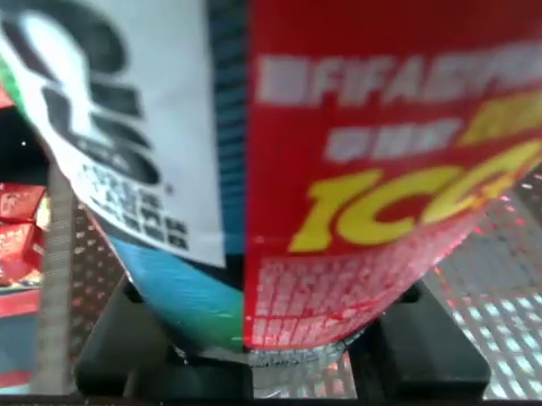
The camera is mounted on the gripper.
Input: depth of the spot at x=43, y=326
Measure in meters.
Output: Roughly 0.178 meters from the viewpoint.
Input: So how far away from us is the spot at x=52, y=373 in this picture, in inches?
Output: Somewhere near 6.6 inches.
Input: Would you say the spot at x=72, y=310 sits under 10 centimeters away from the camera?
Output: No
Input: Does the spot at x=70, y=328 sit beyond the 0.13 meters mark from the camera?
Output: Yes
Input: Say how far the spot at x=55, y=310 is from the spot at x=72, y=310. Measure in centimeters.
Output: They're about 0.9 centimeters apart.
